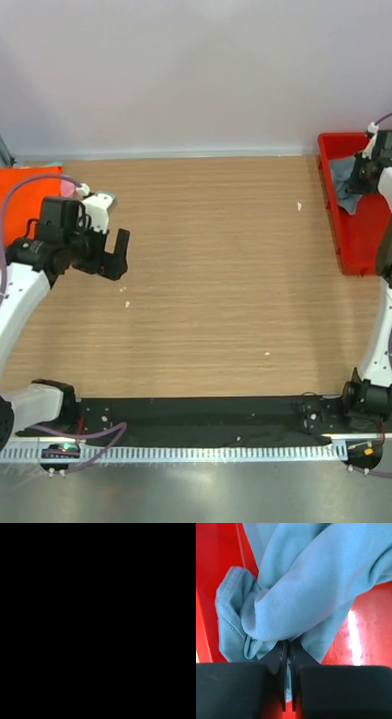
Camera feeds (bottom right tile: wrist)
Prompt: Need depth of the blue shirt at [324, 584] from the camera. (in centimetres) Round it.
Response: 10 centimetres

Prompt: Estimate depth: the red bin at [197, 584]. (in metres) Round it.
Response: 0.11 metres

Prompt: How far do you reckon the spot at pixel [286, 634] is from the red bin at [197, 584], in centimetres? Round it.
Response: 7 centimetres

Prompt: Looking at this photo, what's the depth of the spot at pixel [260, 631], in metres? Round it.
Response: 0.11 metres

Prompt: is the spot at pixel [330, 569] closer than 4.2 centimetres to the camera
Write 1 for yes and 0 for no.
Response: 0

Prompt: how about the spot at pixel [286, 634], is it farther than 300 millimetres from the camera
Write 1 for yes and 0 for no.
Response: 0

